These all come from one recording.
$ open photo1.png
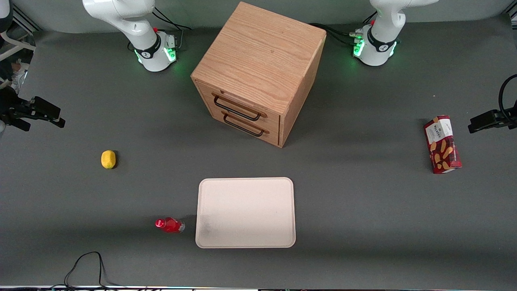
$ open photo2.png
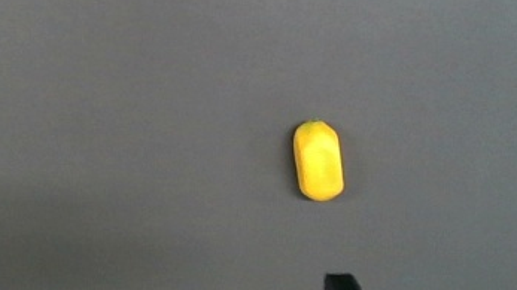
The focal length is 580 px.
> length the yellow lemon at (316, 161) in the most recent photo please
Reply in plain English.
Around 3.3 inches, longest side.
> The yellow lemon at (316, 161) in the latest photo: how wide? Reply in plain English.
1.9 inches
